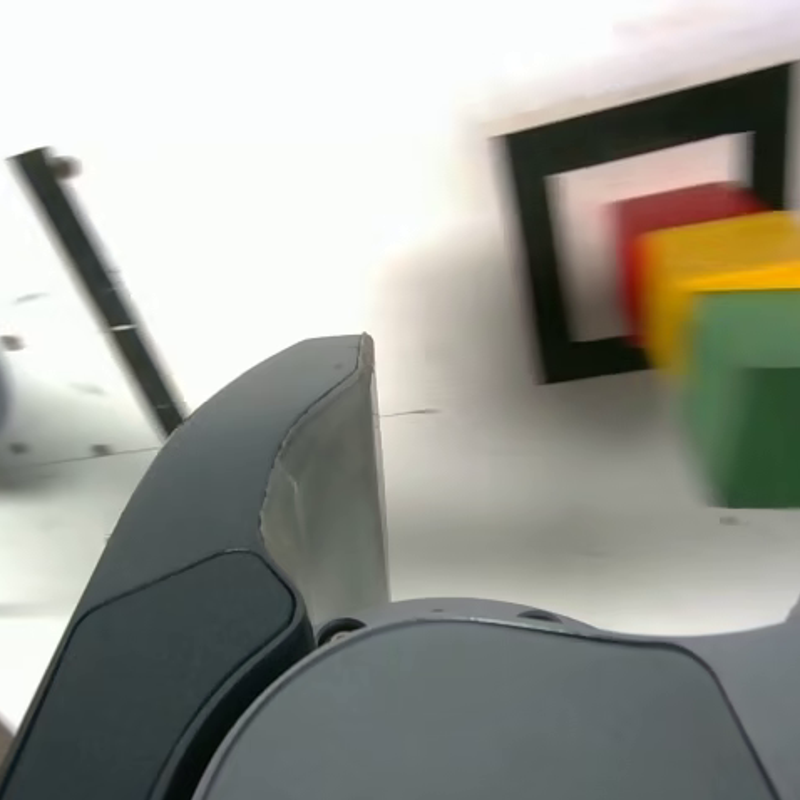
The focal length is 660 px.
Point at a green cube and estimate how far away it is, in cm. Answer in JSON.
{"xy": [797, 375], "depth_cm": 13.8}
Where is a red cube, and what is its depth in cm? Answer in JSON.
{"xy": [703, 201], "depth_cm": 21.8}
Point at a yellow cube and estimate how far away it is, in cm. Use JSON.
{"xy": [767, 250], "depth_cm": 17.2}
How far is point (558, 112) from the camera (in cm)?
22.5
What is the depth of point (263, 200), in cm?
25.9
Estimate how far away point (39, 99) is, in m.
0.250
